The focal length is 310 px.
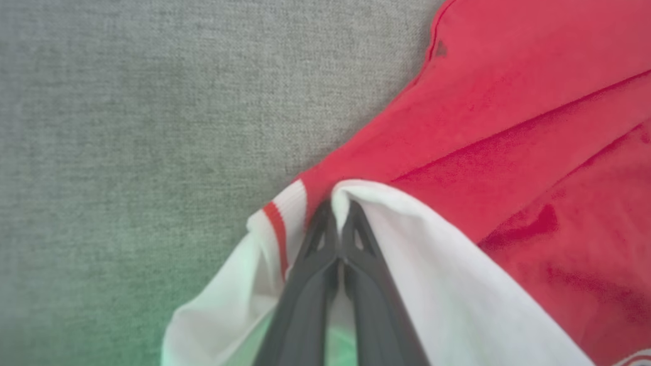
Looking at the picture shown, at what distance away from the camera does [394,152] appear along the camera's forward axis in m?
0.105

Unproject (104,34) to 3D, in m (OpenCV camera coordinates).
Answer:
(-0.067, -0.045, 0.091)

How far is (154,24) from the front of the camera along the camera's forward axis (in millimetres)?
95

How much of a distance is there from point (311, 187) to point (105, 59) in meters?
0.073

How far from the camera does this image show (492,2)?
0.398ft

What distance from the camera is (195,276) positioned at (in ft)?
0.316

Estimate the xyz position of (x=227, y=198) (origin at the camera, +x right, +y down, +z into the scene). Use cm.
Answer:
(-3.0, 0.5, 9.8)

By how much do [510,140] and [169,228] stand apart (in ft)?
0.415

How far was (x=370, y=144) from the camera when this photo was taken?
0.102 m

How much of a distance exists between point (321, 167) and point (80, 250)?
72mm

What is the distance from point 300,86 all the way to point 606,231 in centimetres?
14.2

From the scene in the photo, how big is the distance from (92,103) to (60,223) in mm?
35

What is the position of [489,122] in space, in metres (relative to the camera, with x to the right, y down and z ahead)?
(0.063, -0.023, 0.113)

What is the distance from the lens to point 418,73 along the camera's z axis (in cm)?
11.3

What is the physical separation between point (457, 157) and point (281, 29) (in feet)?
0.260

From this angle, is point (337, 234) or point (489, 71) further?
point (489, 71)

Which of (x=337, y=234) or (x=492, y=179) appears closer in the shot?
(x=337, y=234)

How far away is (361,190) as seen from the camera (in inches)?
3.65

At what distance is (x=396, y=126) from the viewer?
105 mm

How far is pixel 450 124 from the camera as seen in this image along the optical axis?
110mm
